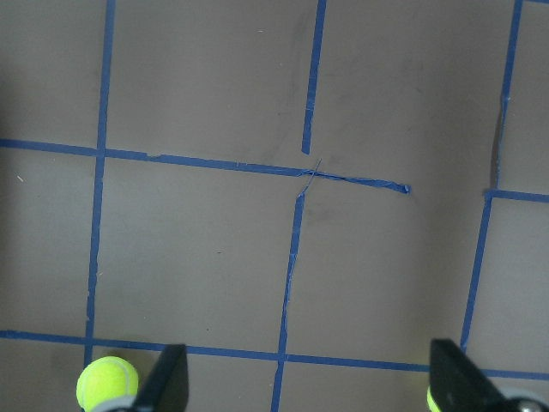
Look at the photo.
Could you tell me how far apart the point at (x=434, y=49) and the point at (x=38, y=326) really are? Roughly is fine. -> 593 mm
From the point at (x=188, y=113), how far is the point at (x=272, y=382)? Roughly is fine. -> 356 mm
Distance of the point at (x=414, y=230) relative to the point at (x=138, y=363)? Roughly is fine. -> 389 mm
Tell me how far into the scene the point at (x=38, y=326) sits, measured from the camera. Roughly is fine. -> 496 mm
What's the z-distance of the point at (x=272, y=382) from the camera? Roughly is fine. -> 518 mm
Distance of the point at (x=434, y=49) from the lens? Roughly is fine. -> 475 mm
